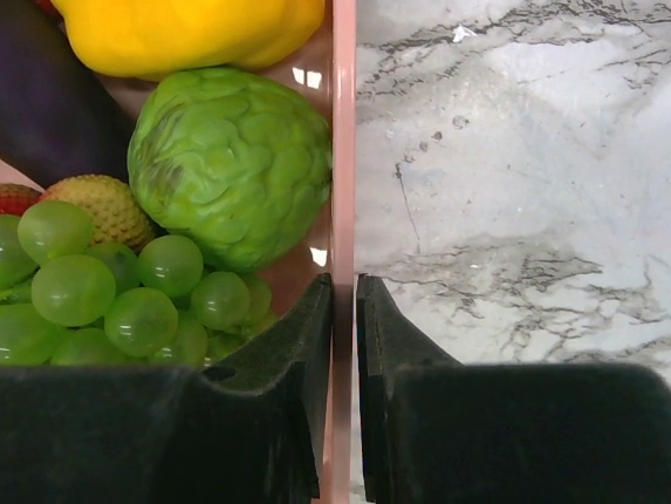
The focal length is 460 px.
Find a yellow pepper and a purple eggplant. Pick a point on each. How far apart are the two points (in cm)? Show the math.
Yellow pepper: at (151, 11), depth ≈ 13.4 cm
Purple eggplant: at (60, 128), depth ≈ 15.7 cm
Gap in the image plane ≈ 5.2 cm
Depth gap = 15.7 − 13.4 = 2.3 cm
Total distance = √(gap in the image plane² + depth gap²) = √(5.2² + 2.3²) = 5.7 cm
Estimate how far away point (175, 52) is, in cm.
14.0
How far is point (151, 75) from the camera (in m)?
0.157
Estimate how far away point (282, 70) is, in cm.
17.9
